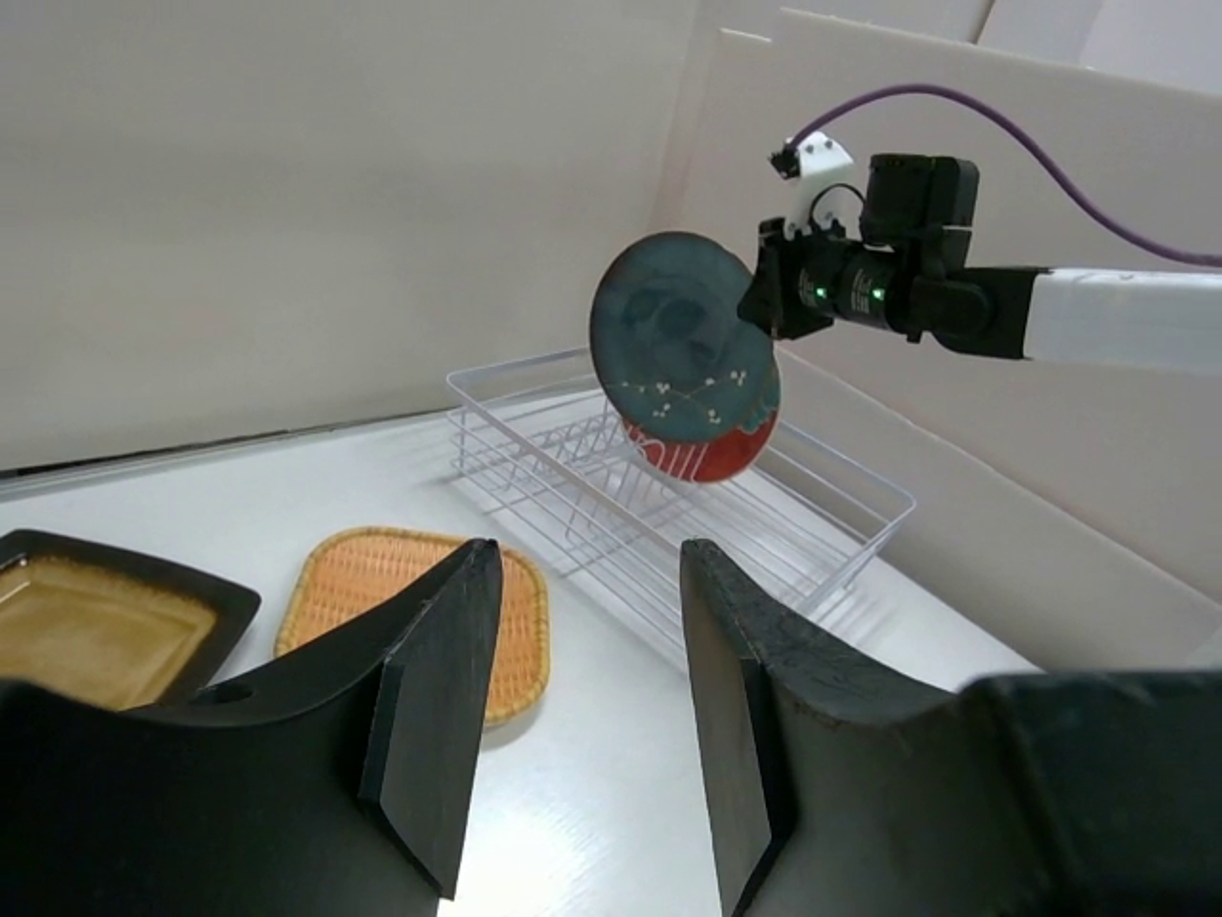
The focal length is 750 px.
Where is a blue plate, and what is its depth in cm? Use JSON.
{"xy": [684, 371], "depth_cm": 75.2}
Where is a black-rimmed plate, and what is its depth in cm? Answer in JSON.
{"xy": [117, 629], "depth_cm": 50.7}
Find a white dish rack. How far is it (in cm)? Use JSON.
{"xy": [808, 516], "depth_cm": 91.0}
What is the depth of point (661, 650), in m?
0.652
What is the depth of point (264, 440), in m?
0.766
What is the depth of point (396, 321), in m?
0.822
